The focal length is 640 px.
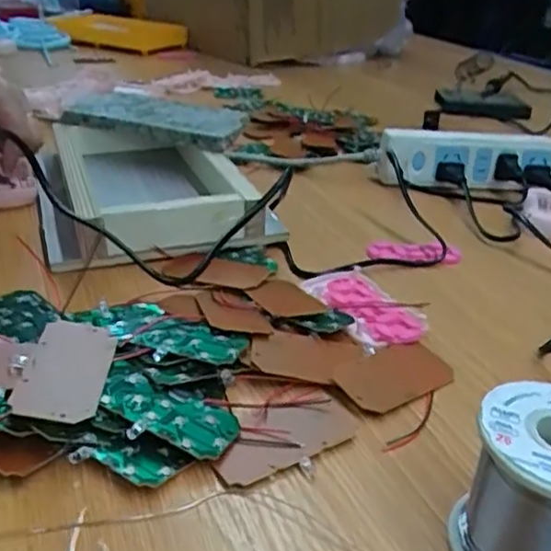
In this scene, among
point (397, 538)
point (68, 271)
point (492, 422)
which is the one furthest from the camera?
point (68, 271)

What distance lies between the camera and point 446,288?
0.49 meters

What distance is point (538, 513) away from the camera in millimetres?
237

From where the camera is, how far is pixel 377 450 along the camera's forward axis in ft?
1.03

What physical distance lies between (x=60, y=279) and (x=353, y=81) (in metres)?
1.03

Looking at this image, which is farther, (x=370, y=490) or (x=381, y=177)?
(x=381, y=177)

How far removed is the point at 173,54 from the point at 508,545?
1353mm

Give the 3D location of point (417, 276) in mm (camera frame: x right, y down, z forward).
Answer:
(110, 1, 496)

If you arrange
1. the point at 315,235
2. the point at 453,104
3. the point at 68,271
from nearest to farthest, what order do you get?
1. the point at 68,271
2. the point at 315,235
3. the point at 453,104

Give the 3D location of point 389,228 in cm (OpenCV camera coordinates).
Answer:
(12.2, -5.0, 68.1)

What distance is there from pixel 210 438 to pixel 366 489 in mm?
76

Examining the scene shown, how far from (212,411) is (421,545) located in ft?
0.38

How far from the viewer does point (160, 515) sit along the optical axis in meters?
0.27

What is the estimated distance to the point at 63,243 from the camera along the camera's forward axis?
1.895 ft

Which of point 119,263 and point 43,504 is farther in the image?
point 119,263

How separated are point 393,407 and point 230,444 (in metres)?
0.09

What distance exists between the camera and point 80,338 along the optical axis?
0.35 metres

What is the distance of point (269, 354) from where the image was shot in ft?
1.19

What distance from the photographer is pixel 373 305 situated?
1.365 ft

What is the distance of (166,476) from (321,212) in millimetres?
408

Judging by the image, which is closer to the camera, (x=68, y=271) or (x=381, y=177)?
(x=68, y=271)

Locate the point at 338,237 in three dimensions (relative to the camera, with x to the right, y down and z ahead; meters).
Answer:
(0.064, -0.039, 0.657)

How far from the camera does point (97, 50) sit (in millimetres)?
1198
